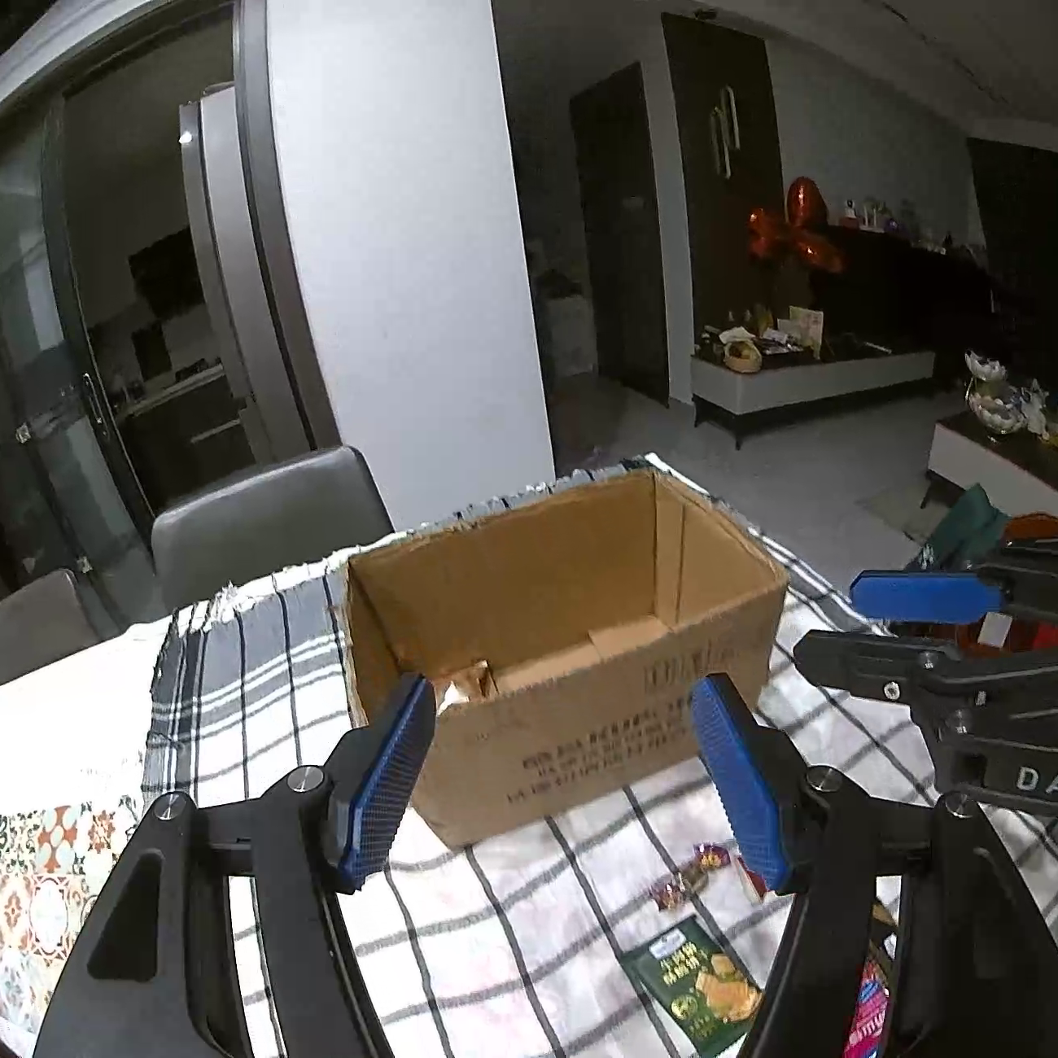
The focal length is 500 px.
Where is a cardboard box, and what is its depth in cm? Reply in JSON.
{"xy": [599, 596], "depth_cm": 40.4}
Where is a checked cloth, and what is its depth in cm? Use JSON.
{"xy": [490, 946], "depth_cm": 23.2}
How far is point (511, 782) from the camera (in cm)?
25.5
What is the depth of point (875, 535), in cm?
164.4
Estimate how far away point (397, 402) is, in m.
1.260
